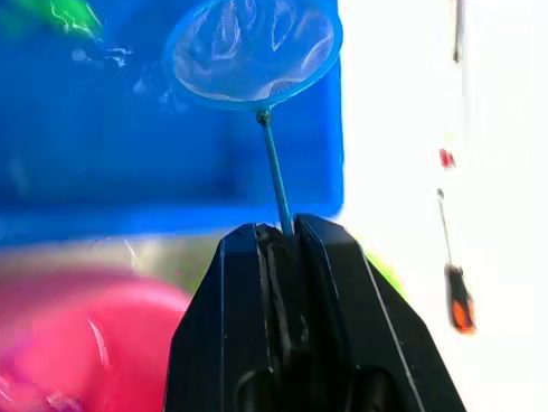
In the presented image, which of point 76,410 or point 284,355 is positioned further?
point 76,410

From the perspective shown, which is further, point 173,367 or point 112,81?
point 112,81

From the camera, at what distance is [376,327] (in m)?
0.060

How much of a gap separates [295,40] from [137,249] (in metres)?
0.110

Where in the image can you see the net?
(254, 45)

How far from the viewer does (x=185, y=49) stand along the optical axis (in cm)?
18.6

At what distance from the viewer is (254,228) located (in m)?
0.083

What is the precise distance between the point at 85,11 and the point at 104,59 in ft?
0.065

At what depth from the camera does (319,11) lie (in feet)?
0.618

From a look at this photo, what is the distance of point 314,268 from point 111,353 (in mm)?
134

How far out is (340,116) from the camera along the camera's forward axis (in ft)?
0.708

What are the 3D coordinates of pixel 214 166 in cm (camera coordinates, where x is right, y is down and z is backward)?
(-3.0, -1.9, -21.3)

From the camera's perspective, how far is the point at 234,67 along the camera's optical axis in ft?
0.615

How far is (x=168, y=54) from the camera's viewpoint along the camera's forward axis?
0.603 feet

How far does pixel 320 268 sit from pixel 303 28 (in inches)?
5.81

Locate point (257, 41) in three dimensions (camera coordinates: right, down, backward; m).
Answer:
(-0.007, -0.070, -0.189)

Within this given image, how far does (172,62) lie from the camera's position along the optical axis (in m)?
0.184
